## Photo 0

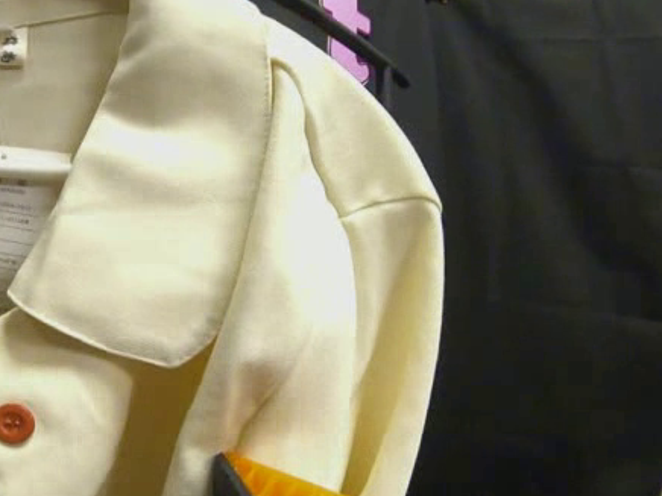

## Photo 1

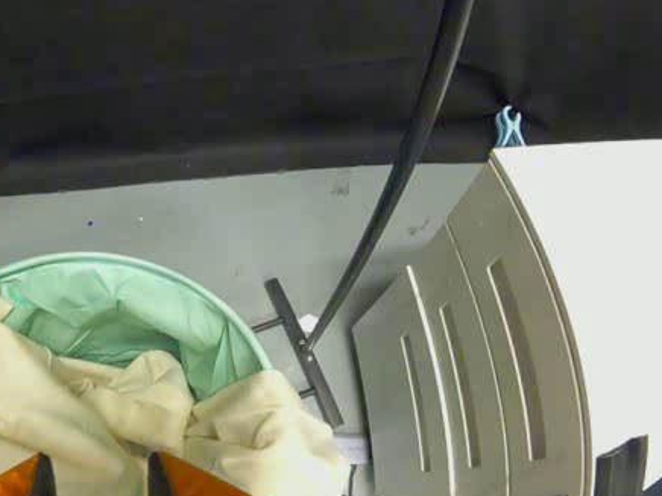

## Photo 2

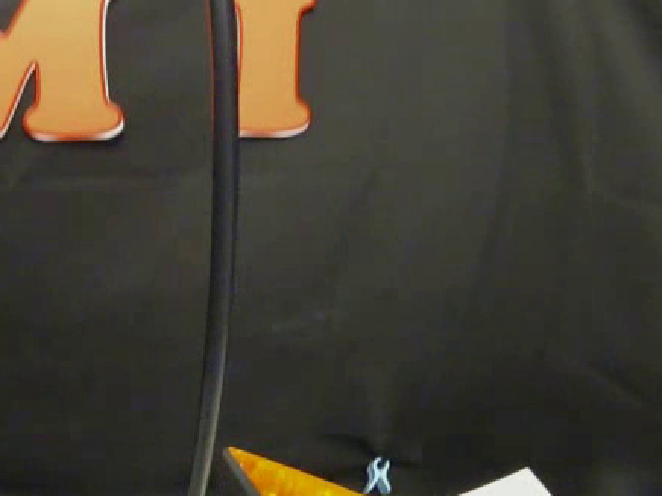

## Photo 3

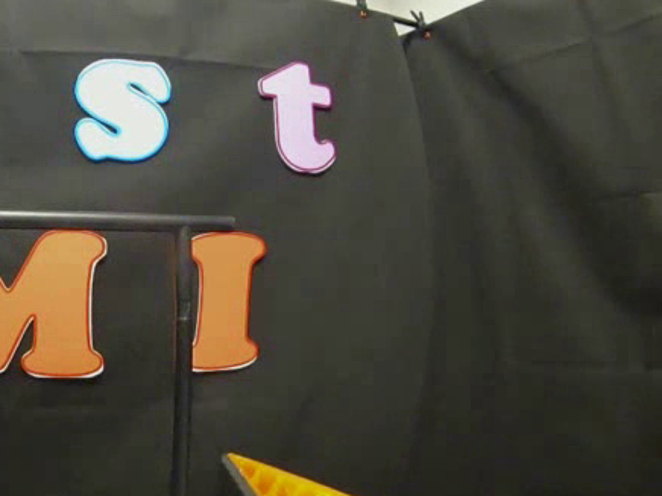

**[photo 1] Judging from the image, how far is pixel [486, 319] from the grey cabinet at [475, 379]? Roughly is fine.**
About 9 centimeters

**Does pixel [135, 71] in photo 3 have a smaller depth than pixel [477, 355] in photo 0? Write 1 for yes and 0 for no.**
1

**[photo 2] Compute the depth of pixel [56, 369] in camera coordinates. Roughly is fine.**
About 79 centimeters

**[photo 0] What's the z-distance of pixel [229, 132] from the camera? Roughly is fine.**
About 16 centimeters

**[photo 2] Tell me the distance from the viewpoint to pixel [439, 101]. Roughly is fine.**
About 101 centimeters

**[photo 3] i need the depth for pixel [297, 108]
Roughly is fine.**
About 114 centimeters

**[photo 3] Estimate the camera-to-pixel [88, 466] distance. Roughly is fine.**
About 82 centimeters

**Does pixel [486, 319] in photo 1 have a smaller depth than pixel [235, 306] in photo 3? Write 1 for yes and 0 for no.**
1

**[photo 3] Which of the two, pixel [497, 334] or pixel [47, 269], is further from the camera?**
Pixel [497, 334]

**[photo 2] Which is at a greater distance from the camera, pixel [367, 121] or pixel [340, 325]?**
Pixel [340, 325]

